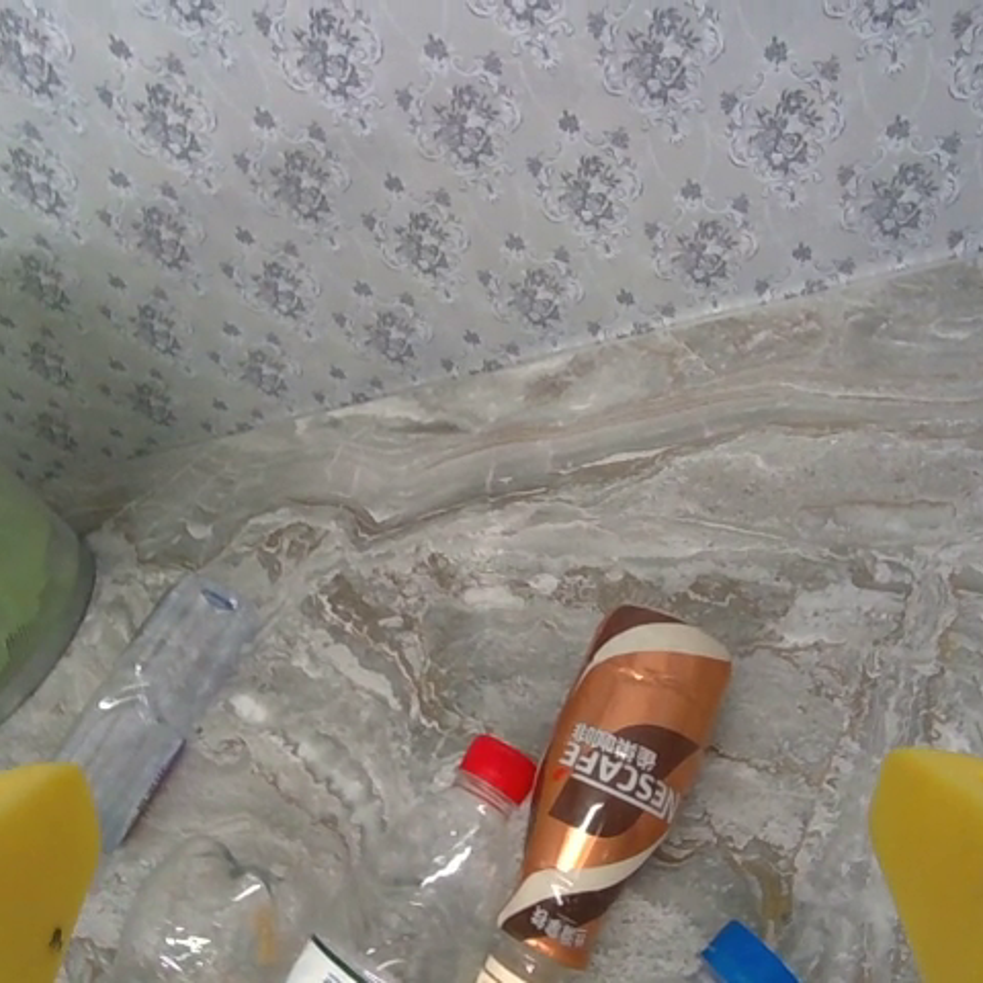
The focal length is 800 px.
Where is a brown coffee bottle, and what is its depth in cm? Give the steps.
Pixel: (615, 809)
Edges: (538, 785), (666, 834)
Size in the image = sqrt((666 - 538)^2 + (834 - 785)^2) = 137 px
Physical size ≈ 5.1 cm
Distance = focal length * physical size / size in the image = 800 * 5.1 / 137 = 29.8 cm
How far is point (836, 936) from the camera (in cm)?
28.6
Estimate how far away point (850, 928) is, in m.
0.286
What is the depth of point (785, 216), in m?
0.494
